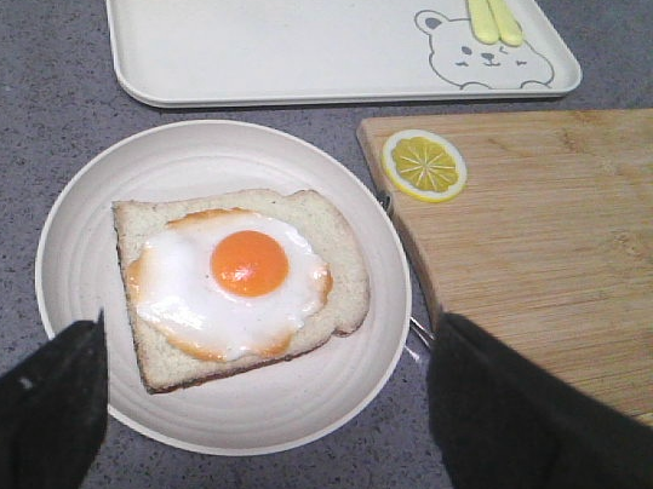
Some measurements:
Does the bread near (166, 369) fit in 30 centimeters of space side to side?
yes
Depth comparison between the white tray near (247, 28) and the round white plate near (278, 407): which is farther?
white tray
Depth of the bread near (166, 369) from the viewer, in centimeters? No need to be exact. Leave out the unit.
29
